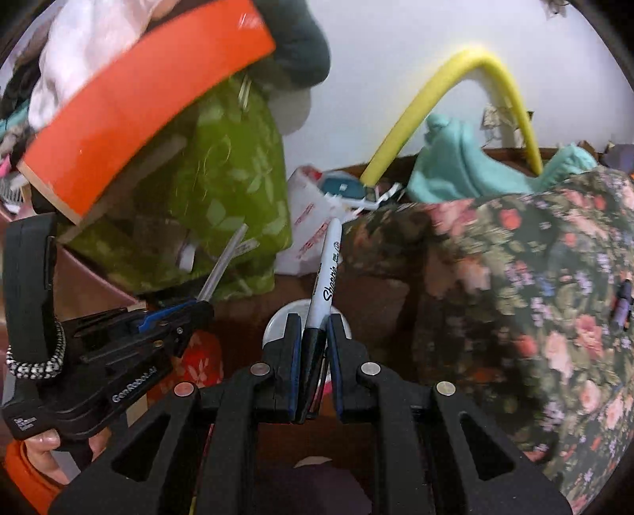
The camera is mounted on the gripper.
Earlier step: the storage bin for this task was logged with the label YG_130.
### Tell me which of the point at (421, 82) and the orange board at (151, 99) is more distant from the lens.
The point at (421, 82).

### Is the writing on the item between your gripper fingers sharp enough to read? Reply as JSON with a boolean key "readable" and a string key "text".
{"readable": true, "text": "Sharpie"}

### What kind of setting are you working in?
It is a cluttered indoor space with bags, fabrics and assorted items in front of a pale wall.

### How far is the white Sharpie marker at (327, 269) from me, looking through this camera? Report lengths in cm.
14.1 centimetres.

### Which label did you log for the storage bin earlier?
The storage bin was logged with the label YG_130.

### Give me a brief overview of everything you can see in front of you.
A black gripper is in the foreground with a white and black Sharpie marker between its fingers, and a person's hand is visible at the lower left. Behind it is a cluttered area with a green leaf-patterned bag, an orange board-like item and a pile of fabrics on the left. On the right are a floral-patterned cloth, a teal fabric item and a curved yellow tube against a pale wall.

